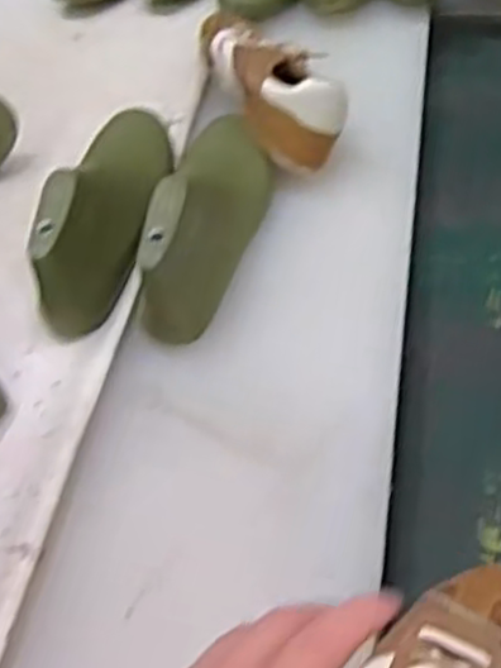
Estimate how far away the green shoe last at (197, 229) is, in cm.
79.5
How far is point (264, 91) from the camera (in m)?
0.897
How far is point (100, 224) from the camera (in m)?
0.780
